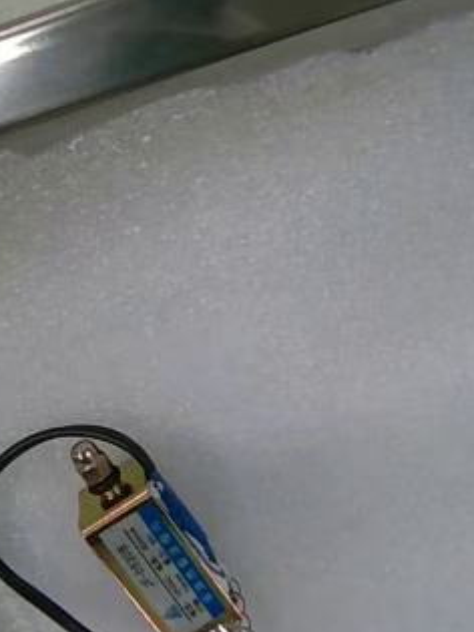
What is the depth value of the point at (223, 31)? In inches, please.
3.8 inches

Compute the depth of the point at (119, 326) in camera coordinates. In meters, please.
0.134 meters

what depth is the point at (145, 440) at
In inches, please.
5.5 inches

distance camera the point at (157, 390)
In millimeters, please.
137 millimeters

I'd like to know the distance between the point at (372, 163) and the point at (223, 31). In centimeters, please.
4.2 centimeters

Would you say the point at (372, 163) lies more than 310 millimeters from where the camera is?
No

